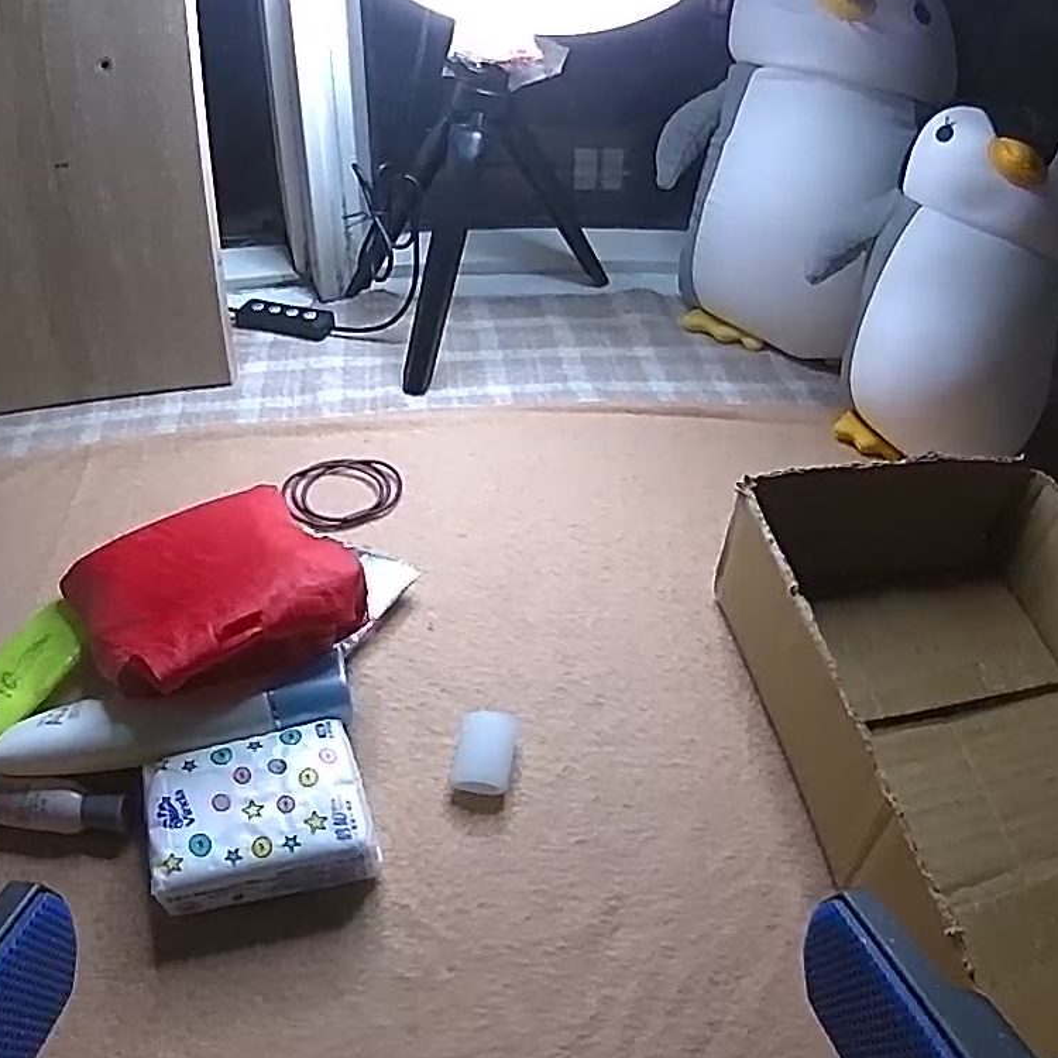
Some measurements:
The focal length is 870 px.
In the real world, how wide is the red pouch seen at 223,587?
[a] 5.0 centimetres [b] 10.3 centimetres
b
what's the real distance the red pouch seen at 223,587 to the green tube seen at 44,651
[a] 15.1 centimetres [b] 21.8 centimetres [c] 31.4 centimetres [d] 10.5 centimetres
d
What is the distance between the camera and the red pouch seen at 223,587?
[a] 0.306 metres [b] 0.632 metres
a
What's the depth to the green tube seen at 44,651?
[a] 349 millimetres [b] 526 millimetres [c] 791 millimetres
a
